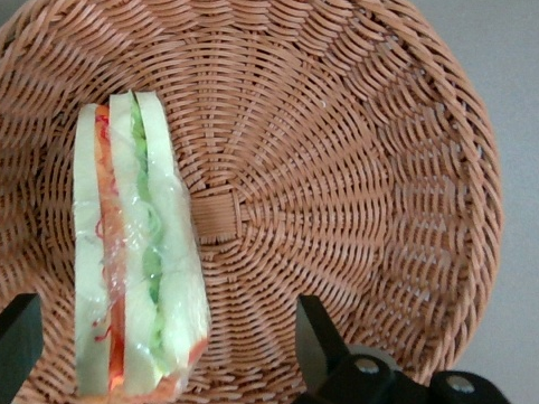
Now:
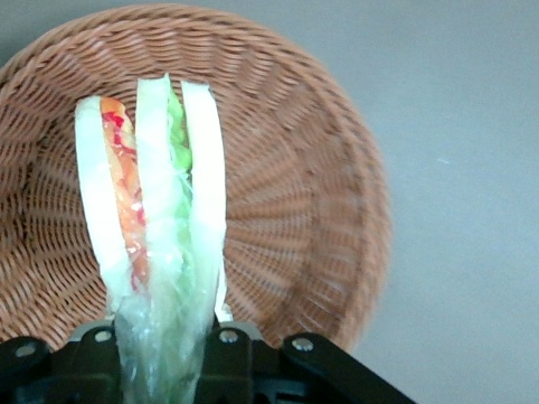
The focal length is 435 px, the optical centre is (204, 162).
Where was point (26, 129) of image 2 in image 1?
[37, 104]
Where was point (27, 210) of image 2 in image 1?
[41, 202]
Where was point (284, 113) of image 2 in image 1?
[357, 80]
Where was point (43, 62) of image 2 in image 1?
[57, 14]
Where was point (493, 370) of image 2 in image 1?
out of view
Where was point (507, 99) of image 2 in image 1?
out of view
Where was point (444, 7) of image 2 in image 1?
out of view
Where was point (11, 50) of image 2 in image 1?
[19, 7]
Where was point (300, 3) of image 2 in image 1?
out of view
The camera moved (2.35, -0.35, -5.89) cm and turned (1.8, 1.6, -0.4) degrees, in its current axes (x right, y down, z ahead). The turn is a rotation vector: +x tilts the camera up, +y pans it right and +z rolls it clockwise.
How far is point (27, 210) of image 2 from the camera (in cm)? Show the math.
In image 1: (41, 202)
Lens distortion: small
With the camera's turn undone = (41, 202) rotated by (-1.8, -1.6, 0.4) degrees = (26, 215)
Disparity in y = 215 - 210 = 5 px, too small to triangulate
Depth by eye ≈ 32.1 cm
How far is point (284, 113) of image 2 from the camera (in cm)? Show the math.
In image 1: (357, 80)
Lens distortion: small
With the camera's turn undone = (357, 80) rotated by (-1.8, -1.6, 0.4) degrees = (343, 96)
Disparity in x = 343 - 284 = 59 px
Pixels from centre = 343 - 204 = 139 px
Depth = (focal length × move right - pixels from centre × move ahead) / disparity = (435 × 2.35 - 139 × (-5.89)) / 59 = (1022.25 - (-818.71)) / 59 = 1840.96 / 59 = 31.2 cm
